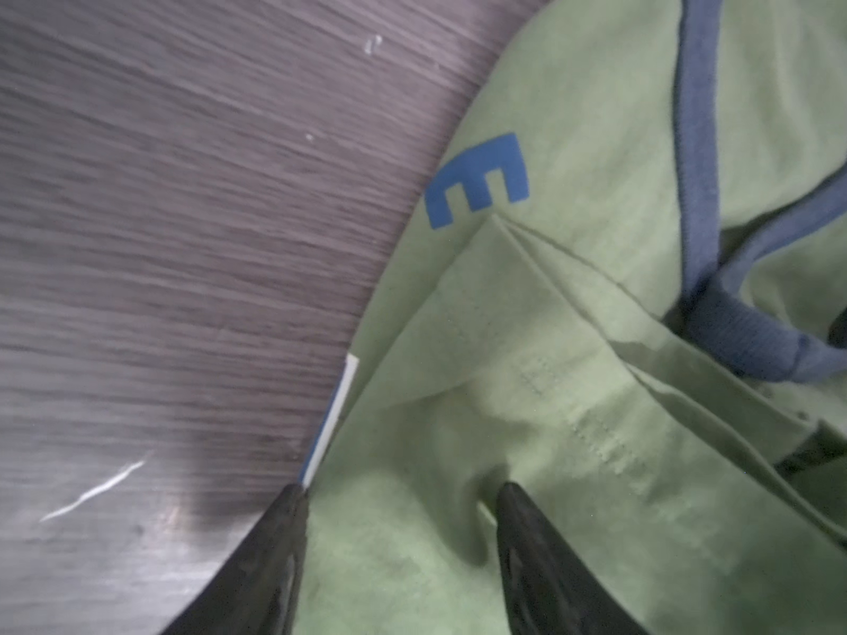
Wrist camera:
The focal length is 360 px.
<question>The green fabric at (483,320), left or right of the fingertips, and how much, in inches?</question>
<answer>1.0 inches to the right</answer>
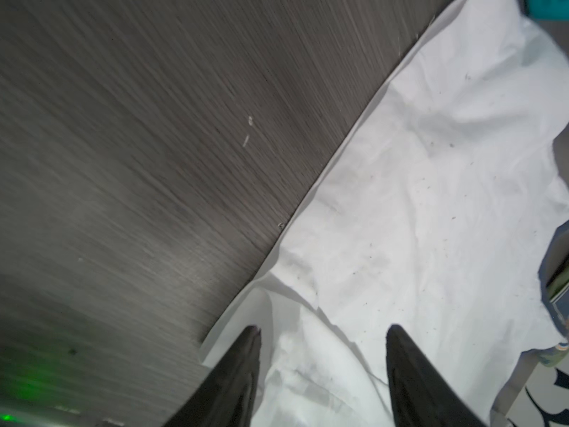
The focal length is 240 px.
<question>The white cloth at (434,208), left or right of the fingertips, and how much, in inches?</question>
<answer>4.7 inches to the right</answer>
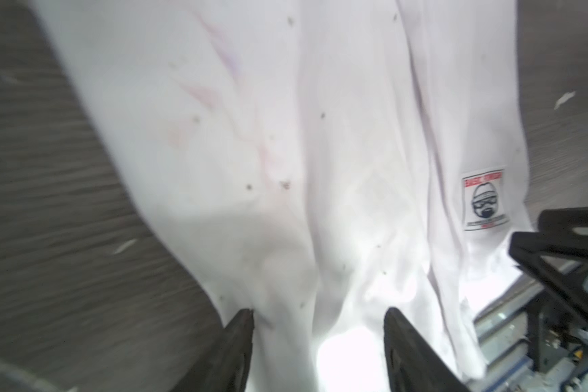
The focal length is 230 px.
<question>The white cloth at (298,127), left or right of the fingertips, and how much, in inches?</question>
<answer>0.2 inches to the left</answer>
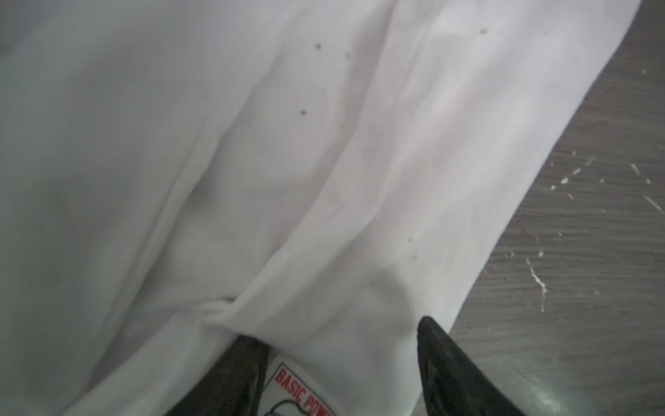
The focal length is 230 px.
<question>The white cloth at (358,127), left or right of the fingertips, and how much, in inches?</question>
<answer>0.4 inches to the right</answer>
